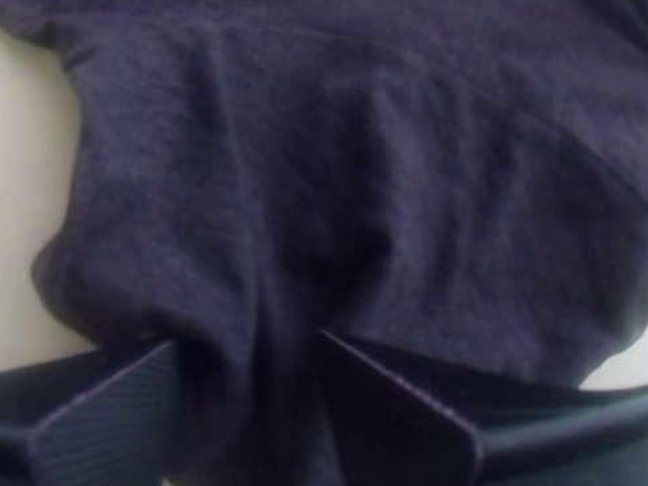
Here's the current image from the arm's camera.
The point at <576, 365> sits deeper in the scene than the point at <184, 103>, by 23 millimeters.
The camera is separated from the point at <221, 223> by 117 millimeters.
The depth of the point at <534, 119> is 133 millimeters.
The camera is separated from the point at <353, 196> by 124 millimeters.
